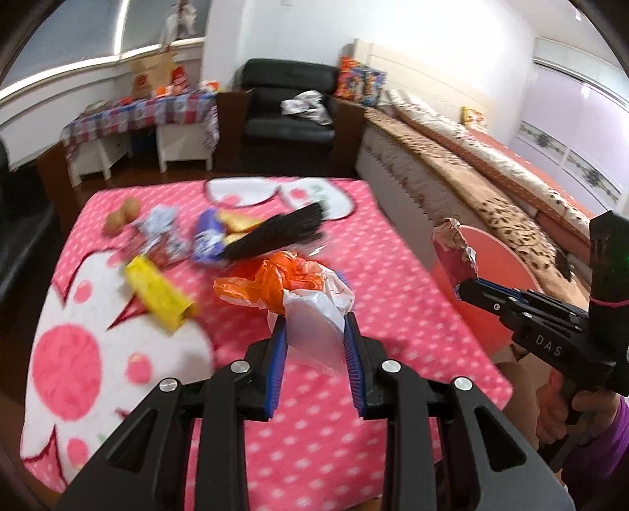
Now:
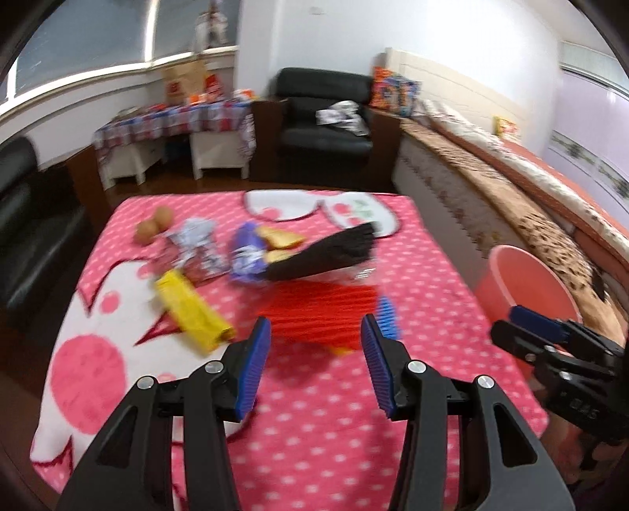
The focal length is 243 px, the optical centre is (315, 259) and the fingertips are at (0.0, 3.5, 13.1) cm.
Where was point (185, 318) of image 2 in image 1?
[152, 300]
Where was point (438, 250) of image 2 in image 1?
[392, 229]
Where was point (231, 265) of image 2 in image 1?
[194, 248]
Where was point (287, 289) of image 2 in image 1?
[244, 268]
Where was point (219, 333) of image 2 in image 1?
[182, 312]
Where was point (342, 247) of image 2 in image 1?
[292, 223]
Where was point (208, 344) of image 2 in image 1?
[173, 323]
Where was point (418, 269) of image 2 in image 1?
[372, 247]
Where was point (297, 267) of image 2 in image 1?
[252, 246]
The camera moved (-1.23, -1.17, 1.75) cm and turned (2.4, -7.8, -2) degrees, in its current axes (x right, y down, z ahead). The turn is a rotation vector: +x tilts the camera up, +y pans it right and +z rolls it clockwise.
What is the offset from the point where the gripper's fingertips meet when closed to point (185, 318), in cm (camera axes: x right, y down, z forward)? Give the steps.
In image 1: (152, 300)
Lens distortion: too large to triangulate
Depth ≈ 18.8 cm
Right of the camera ≈ -11.5 cm
Down from the camera ≈ 5.3 cm
From the fingertips = (right, down, depth) - fingertips = (-11.5, 5.3, 18.8) - (0.0, 3.5, 13.1) = (-11.5, 1.8, 5.7) cm
If I closed now, would that point be between the fingertips? no
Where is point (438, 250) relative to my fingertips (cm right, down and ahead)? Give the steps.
In image 1: (392, 229)
Lens distortion: small
Without the rotation = (392, 229) rotated by (-2.4, 7.8, 2) degrees = (431, 241)
Parallax in y = 241 - 250 = -9 px, too small to triangulate
Depth ≈ 32.4 cm
Right of the camera ≈ 18.1 cm
Down from the camera ≈ -1.3 cm
From the fingertips = (right, down, depth) - fingertips = (18.1, -1.3, 32.4) - (0.0, 3.5, 13.1) = (18.1, -4.8, 19.3) cm
If I closed now, would that point be between the fingertips? no
